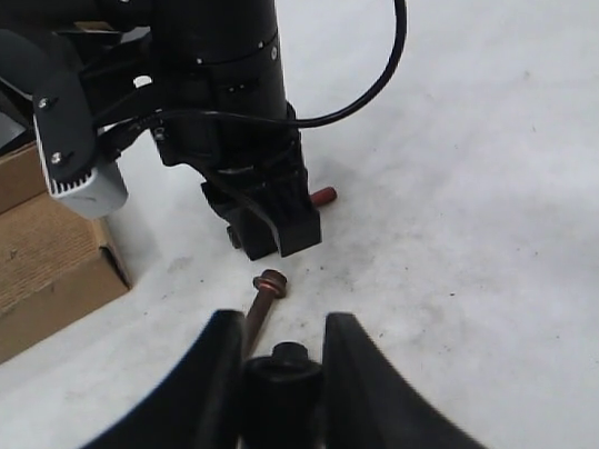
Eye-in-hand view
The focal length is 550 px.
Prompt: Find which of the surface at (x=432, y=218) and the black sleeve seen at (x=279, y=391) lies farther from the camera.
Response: surface at (x=432, y=218)

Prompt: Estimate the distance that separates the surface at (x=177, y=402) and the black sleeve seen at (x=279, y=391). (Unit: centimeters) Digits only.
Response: 3.0

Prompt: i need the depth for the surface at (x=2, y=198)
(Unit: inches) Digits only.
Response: 16.7

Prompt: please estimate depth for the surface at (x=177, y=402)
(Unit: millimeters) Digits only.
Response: 80

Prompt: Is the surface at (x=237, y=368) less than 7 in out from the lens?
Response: yep

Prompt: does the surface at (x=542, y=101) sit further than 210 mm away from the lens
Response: yep

